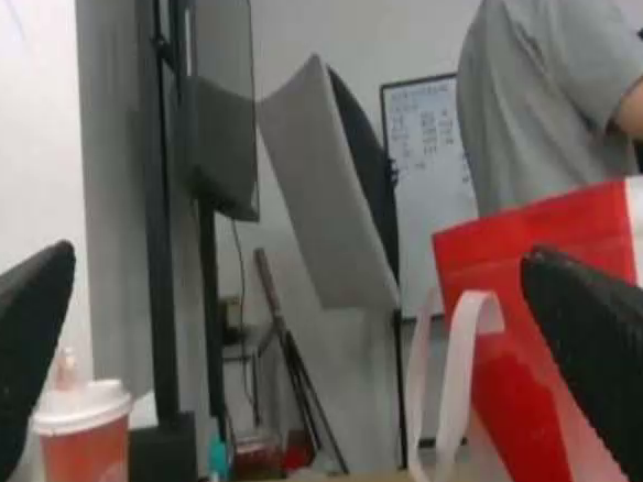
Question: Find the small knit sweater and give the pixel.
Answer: Not in this picture

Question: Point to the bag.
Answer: (524, 404)

